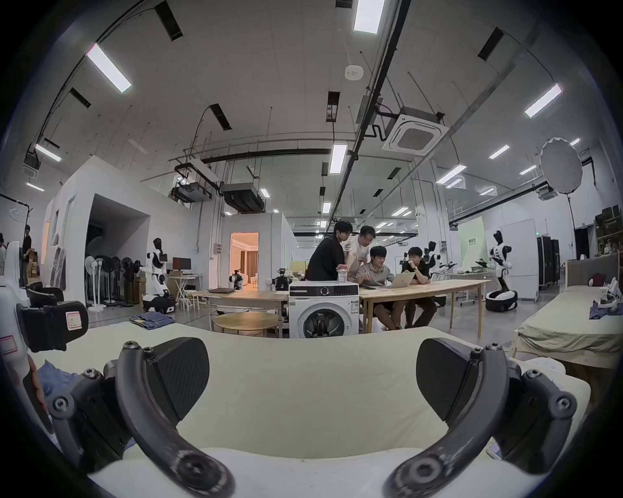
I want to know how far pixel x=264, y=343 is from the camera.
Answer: 0.89 m
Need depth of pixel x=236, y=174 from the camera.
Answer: 7.41 m
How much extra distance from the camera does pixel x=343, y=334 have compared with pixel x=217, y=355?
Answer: 0.77 m
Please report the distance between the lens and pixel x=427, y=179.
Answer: 5.98 m
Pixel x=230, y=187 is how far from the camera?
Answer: 5.10 m
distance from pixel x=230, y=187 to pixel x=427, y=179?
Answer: 7.15 m
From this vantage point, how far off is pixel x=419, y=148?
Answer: 2.93 m
